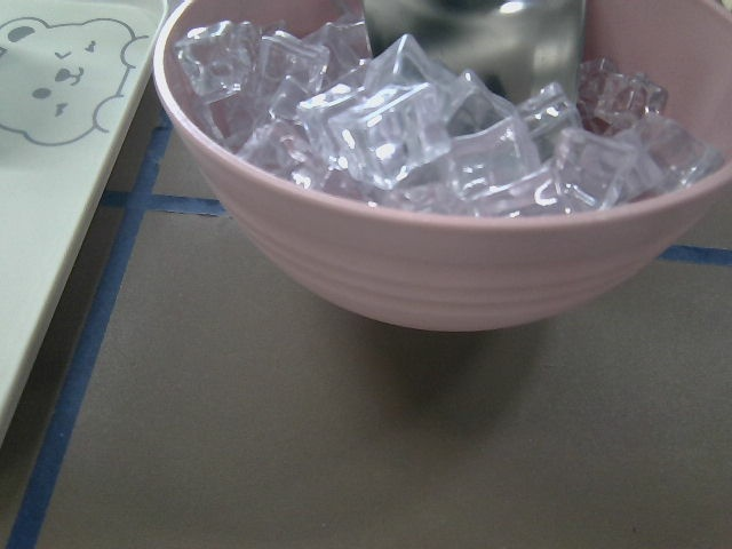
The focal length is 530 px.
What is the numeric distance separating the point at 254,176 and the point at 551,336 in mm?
163

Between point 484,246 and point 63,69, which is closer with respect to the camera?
point 484,246

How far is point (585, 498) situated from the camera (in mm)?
205

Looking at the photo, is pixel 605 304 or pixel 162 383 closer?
pixel 162 383

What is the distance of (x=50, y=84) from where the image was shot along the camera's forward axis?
295 millimetres

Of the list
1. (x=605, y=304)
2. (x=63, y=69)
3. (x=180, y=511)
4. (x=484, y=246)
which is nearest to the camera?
(x=484, y=246)

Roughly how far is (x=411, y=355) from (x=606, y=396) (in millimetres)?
84

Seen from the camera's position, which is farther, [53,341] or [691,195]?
[53,341]

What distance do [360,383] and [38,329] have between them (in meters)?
0.13

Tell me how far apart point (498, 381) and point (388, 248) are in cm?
12.3

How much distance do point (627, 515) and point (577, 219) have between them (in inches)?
5.68

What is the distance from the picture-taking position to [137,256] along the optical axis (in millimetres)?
245

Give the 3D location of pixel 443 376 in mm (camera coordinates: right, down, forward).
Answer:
(32, 42, 225)

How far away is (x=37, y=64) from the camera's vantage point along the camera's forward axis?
30.2 centimetres

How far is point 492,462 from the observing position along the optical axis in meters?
0.21

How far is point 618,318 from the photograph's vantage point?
243 mm

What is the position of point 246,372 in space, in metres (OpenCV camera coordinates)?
(-0.050, 0.039, 0.221)

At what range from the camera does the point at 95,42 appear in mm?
314

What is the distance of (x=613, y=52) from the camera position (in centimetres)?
22.5

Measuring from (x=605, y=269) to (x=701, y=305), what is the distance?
0.15 metres

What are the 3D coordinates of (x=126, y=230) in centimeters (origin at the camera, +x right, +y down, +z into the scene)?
(-11.4, -2.2, 25.2)

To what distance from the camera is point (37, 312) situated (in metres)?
0.22

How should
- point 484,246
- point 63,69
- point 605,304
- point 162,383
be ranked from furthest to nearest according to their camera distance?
point 63,69 → point 605,304 → point 162,383 → point 484,246
